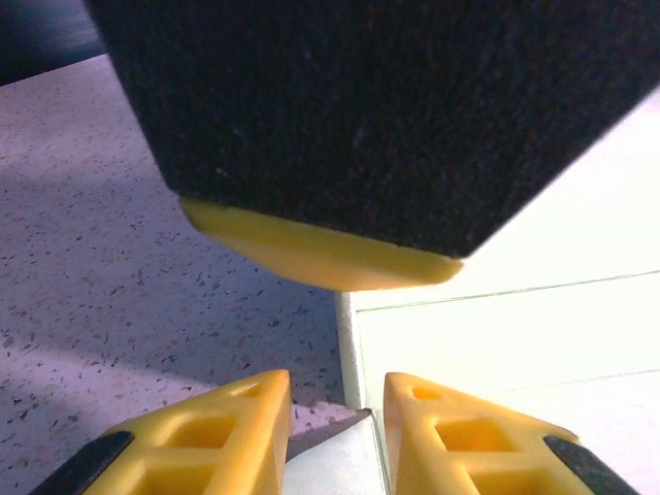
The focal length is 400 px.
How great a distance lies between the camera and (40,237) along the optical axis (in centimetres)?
21.1

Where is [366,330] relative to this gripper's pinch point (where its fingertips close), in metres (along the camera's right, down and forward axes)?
(0.013, -0.002, 0.060)

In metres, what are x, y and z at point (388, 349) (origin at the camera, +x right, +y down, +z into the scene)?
(0.021, 0.037, 0.147)

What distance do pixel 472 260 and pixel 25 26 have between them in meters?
0.503

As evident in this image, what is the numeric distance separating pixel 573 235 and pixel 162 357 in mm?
183

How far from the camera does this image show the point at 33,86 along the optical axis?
15.11 inches

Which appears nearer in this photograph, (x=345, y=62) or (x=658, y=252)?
(x=345, y=62)

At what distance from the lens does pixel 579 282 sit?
16.2 cm

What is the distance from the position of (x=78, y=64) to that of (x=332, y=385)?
457 millimetres

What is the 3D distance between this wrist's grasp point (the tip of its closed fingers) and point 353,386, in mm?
43

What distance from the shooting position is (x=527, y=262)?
17.1 cm

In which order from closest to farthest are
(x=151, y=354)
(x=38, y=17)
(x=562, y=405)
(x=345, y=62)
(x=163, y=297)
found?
1. (x=345, y=62)
2. (x=562, y=405)
3. (x=151, y=354)
4. (x=163, y=297)
5. (x=38, y=17)

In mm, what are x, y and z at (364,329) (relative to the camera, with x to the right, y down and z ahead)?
(13, 31, 153)

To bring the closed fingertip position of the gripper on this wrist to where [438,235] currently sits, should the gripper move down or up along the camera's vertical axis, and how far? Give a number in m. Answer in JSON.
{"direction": "up", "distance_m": 0.035}

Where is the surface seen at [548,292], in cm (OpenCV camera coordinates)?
(8.7, 1.8, 15.9)

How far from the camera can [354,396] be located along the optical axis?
0.434 feet

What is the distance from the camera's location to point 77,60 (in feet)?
1.493

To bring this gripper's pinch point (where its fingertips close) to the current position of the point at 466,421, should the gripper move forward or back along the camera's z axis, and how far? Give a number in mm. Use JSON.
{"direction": "back", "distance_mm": 24}

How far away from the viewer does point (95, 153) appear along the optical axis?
10.81 inches

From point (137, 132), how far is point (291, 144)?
0.296 m

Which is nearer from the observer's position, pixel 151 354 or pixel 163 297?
pixel 151 354

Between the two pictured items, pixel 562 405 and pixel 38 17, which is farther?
pixel 38 17

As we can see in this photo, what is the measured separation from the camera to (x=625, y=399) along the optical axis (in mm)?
126

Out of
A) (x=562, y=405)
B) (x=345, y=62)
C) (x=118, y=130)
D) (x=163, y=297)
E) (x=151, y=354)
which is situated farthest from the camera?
(x=118, y=130)

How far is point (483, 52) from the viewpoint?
3.1cm

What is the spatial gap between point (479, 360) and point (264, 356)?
0.253ft

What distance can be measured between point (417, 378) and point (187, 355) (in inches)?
3.94
